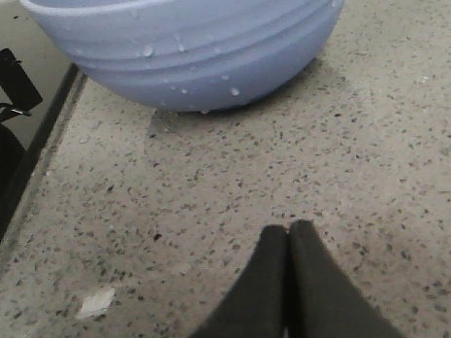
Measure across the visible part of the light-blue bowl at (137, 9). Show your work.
Physical size ≈ 12.3 cm
Edge pixels: (26, 9), (341, 9)
Size in pixels = 341 - 26 = 315 px
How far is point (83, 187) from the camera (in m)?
0.208
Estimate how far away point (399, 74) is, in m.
0.224
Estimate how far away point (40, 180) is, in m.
0.219
